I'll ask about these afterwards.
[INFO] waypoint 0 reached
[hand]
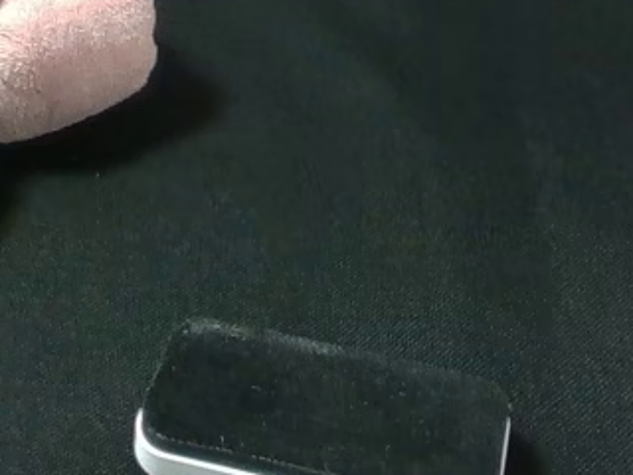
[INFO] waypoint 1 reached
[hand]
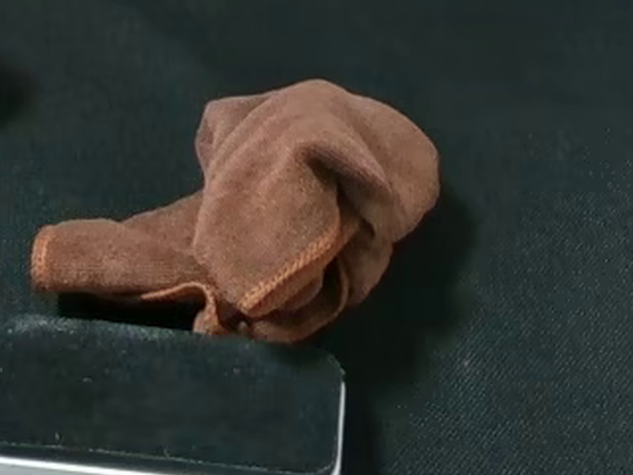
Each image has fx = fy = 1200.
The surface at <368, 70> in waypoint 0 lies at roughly 591 mm from the camera.
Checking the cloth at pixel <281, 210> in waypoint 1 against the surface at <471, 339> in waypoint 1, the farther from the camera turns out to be the surface at <471, 339> in waypoint 1.
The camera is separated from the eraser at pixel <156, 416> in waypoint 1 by 409 mm.
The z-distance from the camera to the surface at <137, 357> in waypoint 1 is 424 mm.
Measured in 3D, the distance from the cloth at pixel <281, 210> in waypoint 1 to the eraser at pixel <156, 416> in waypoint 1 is 82 mm.
